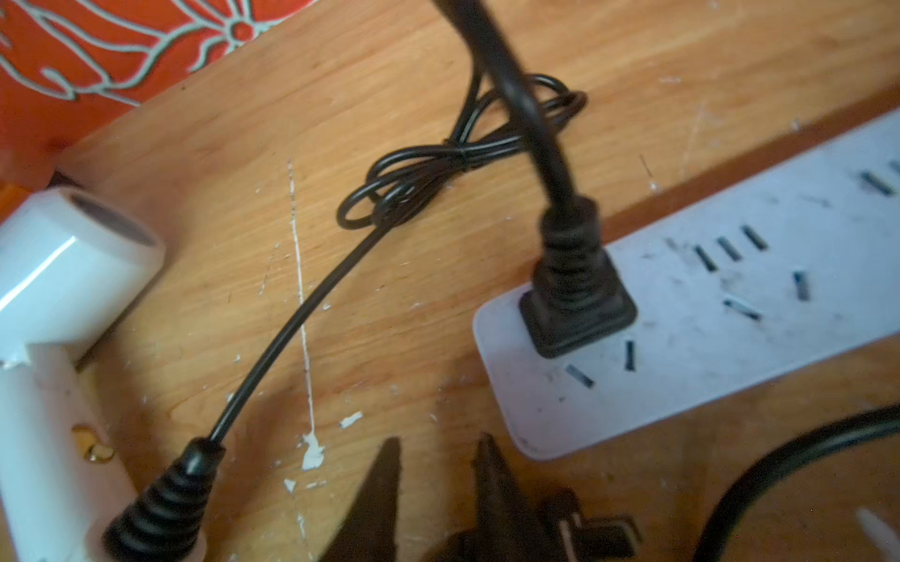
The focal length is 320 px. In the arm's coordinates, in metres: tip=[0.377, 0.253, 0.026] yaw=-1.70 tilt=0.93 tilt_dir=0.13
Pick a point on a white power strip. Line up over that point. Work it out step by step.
White power strip: pixel (730, 316)
Spot straight below the gripper: (460, 449)
Error right in the picture ≈ 0.080 m
Error up in the picture ≈ 0.032 m
Picture right, in the arm's axes = (cos(yaw), sin(yaw)) = (cos(-1.70), sin(-1.70)) = (-0.129, -0.992)
Picture up, in the arm's axes = (-sin(yaw), cos(yaw)) = (0.992, -0.129)
Move = error right × picture right + error up × picture up = 0.080 × (-0.129, -0.992) + 0.032 × (0.992, -0.129) = (0.021, -0.083) m
Target = tip + move = (0.377, 0.253) + (0.021, -0.083) = (0.398, 0.170) m
Distance to move = √(0.021² + (-0.083)²) = 0.086 m
Lined up before the move (within 0.02 m)? 0.086 ≥ 0.02, so no
